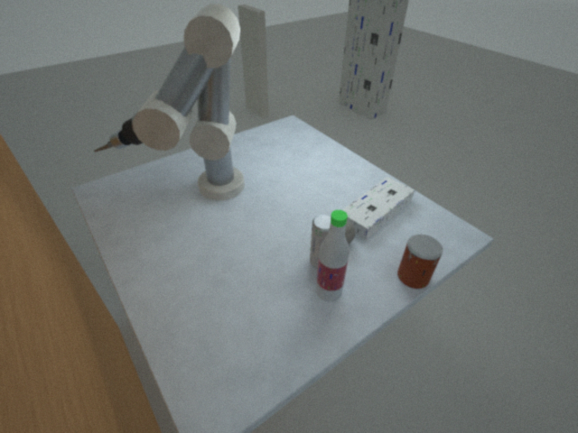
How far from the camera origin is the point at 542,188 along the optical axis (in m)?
2.29

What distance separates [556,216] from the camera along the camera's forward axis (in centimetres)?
209.0

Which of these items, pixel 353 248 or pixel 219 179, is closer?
pixel 353 248

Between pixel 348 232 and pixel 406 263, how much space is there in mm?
158

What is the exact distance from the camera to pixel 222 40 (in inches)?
29.16

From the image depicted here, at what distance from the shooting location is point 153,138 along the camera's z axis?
2.642ft

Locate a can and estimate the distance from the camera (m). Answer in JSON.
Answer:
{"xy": [419, 261], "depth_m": 0.733}

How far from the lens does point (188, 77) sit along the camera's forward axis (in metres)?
0.77

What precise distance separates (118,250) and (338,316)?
567 millimetres

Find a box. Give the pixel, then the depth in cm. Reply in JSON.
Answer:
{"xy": [377, 207], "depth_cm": 94.5}

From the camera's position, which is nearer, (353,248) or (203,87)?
(203,87)

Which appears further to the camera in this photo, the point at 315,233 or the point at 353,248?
the point at 353,248

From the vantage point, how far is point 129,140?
0.88 meters

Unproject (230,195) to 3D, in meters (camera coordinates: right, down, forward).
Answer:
(-0.171, -0.062, 1.023)

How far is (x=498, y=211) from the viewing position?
2.12 metres

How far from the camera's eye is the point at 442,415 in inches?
50.11

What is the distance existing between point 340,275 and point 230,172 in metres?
0.48

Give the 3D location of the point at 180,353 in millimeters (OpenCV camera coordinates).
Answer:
(-212, 267, 680)

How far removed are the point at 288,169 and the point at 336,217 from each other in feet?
1.81

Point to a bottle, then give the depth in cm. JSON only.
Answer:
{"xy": [333, 259], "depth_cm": 67.5}
